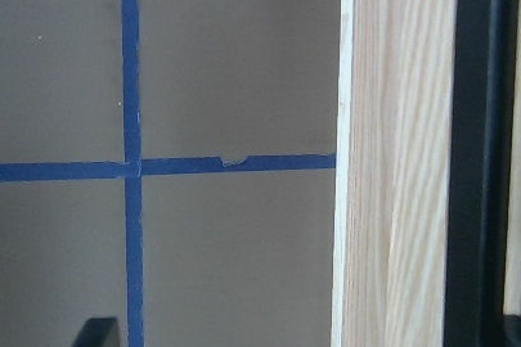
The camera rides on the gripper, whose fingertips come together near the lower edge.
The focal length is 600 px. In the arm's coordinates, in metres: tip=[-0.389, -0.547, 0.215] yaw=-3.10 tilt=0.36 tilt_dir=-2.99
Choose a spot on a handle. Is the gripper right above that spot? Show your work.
Handle: at (476, 202)
Spot straight below the gripper: (158, 197)
Offset right in the picture ≈ 0.028 m
Offset up in the picture ≈ 0.039 m
Picture right, in the arm's axes = (cos(yaw), sin(yaw)) = (cos(-3.10), sin(-3.10)) = (-0.999, -0.042)
Picture up, in the arm's axes = (-sin(yaw), cos(yaw)) = (0.042, -0.999)
Move = offset right × picture right + offset up × picture up = 0.028 × (-0.999, -0.042) + 0.039 × (0.042, -0.999) = (-0.026, -0.040) m
Goal = tip + move = (-0.389, -0.547) + (-0.026, -0.040) = (-0.415, -0.587) m
Distance to move = √((-0.026)² + (-0.040)²) = 0.048 m
Lined up (within 0.02 m)? 0.048 ≥ 0.02, so no
